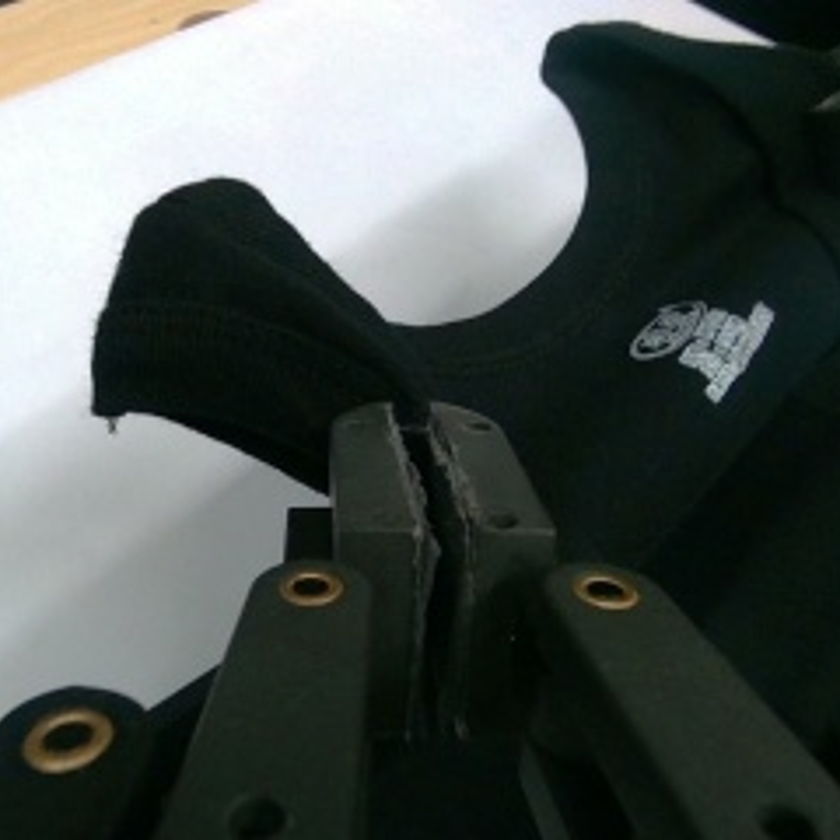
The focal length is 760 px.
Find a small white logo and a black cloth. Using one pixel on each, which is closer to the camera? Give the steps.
Small white logo: at (715, 337), depth ~ 14.3 cm
Black cloth: at (754, 519), depth ~ 25.0 cm
Compare the depths: 14.3 < 25.0
Closer to the camera: small white logo
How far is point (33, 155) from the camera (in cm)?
30.4
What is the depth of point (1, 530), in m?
0.21
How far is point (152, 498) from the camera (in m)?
0.23
